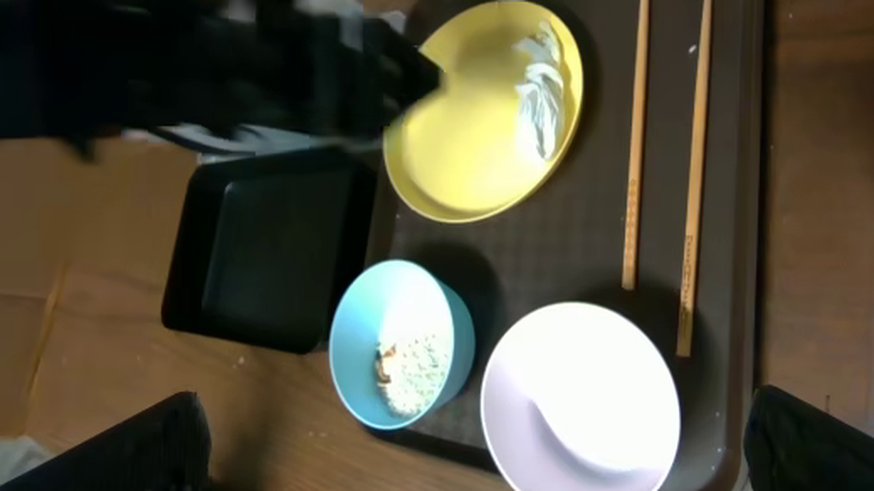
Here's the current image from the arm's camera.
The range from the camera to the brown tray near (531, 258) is thirty-nine centimetres.
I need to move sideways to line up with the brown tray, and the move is five centimetres right.
